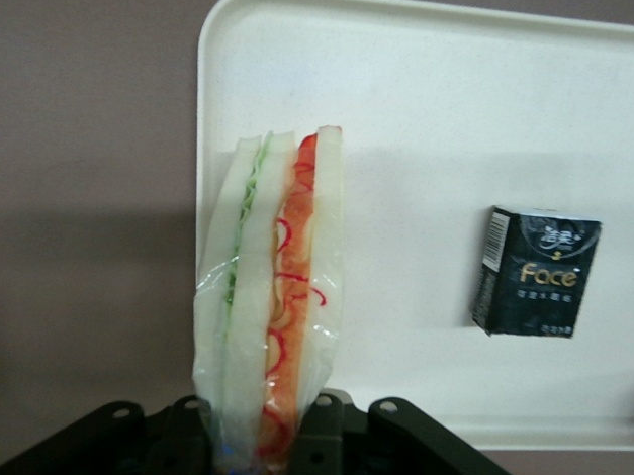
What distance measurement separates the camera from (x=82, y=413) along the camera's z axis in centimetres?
24.8

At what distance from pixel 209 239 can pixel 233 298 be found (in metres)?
0.034

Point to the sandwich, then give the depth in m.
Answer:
[268, 297], 0.121 m

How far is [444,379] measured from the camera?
0.856 feet

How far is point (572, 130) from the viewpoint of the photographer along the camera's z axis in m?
0.230

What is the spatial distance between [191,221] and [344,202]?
0.089 meters

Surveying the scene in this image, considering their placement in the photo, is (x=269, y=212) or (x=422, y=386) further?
(x=422, y=386)

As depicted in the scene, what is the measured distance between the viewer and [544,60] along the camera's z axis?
0.220m

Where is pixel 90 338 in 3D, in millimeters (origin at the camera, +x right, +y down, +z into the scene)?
(-138, 62, 237)

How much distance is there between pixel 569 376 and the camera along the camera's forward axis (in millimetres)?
269

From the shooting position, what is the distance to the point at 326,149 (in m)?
0.168

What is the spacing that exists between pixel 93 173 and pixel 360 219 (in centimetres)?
15.2

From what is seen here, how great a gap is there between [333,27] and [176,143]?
10.5 cm

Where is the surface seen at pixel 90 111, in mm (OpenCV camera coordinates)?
(-121, -67, 209)

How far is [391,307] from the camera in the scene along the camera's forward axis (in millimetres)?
246

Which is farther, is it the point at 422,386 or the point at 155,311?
the point at 422,386

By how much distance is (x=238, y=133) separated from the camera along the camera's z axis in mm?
216

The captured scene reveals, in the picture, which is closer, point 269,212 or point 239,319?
point 239,319
